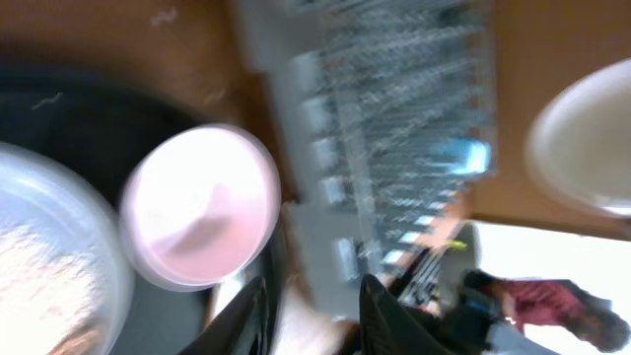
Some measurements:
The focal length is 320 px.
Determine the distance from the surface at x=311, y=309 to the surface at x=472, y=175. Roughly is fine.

approx. 39 centimeters

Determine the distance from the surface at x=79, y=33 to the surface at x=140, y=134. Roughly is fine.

approx. 8 centimeters

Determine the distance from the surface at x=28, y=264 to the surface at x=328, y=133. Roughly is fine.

approx. 25 centimeters

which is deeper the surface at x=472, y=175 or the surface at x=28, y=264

the surface at x=472, y=175

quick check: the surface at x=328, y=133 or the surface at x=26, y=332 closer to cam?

the surface at x=26, y=332

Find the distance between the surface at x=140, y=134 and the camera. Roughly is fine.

approx. 25 centimeters

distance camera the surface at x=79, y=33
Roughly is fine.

approx. 22 centimeters

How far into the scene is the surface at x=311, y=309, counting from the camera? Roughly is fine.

approx. 41 centimeters

